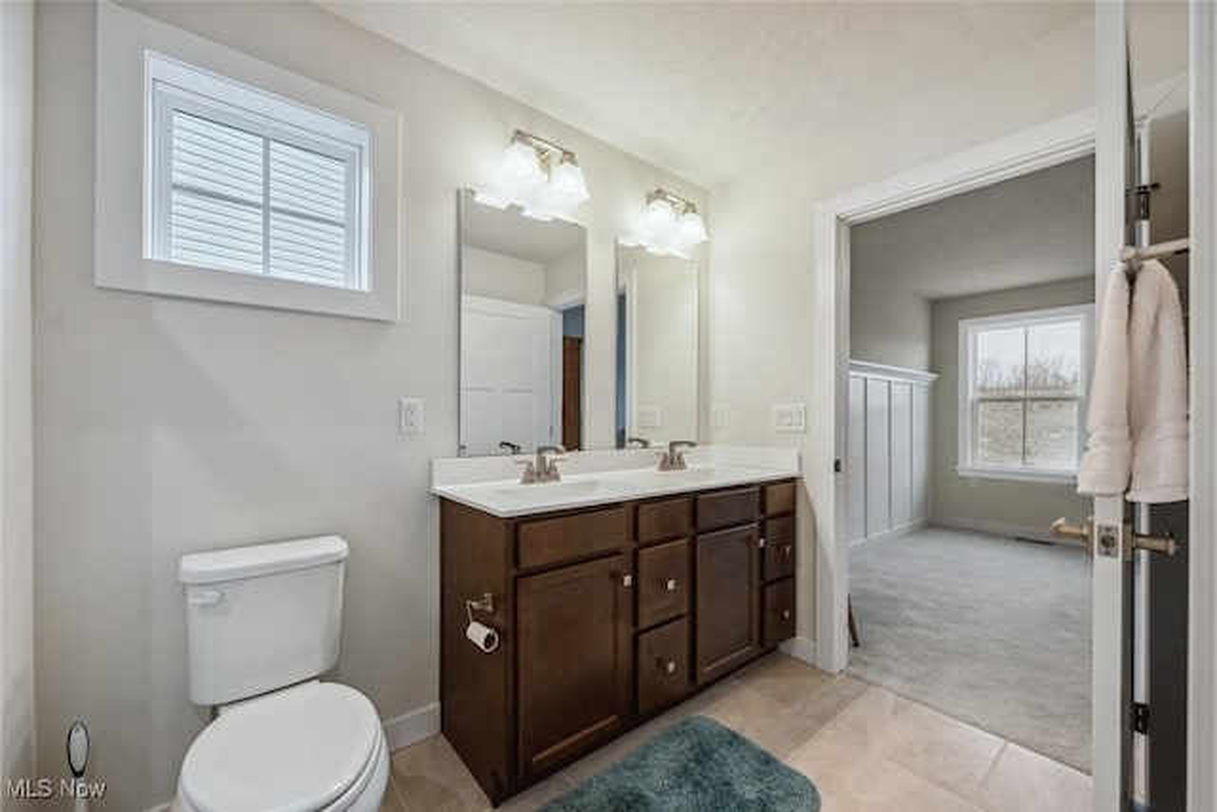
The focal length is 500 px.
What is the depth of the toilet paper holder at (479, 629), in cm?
148.6
